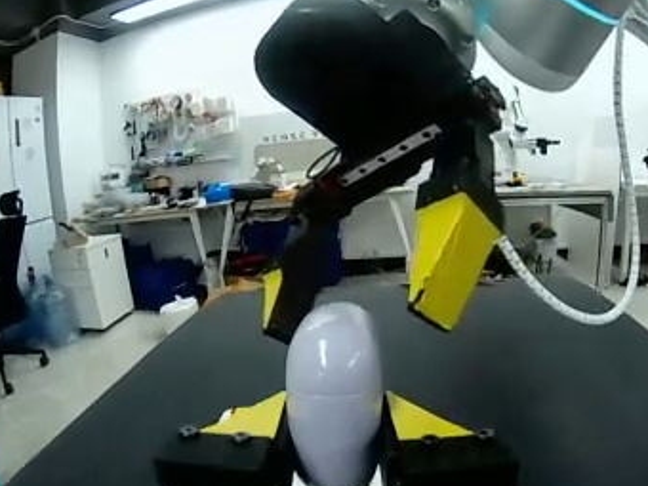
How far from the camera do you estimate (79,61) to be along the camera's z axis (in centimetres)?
304.1

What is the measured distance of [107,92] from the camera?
11.159 ft

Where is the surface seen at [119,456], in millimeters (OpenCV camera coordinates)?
(-196, 200, 305)

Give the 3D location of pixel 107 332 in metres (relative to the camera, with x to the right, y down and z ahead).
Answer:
(-1.529, 0.625, 2.497)

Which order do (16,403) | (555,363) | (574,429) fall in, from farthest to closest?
1. (16,403)
2. (555,363)
3. (574,429)

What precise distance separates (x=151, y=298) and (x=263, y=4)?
2.59 metres

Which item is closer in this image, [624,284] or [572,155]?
[624,284]

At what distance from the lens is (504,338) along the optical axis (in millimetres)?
476

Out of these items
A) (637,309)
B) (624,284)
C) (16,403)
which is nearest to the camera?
(16,403)

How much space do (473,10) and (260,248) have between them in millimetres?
2789

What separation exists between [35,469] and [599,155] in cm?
347.9

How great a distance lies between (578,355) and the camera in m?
0.40

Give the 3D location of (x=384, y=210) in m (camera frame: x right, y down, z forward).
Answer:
(0.457, -0.248, 3.042)

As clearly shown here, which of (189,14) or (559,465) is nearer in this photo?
(559,465)

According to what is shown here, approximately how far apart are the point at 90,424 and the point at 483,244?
0.43 meters

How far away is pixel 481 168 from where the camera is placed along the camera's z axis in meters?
0.14

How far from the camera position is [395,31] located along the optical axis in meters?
0.18

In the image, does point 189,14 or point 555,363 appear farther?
point 189,14

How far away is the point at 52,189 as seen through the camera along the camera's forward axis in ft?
9.77

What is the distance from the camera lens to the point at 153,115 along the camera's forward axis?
3.33m

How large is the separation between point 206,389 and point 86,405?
172.4cm

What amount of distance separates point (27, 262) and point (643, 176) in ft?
16.71

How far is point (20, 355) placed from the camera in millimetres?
2121
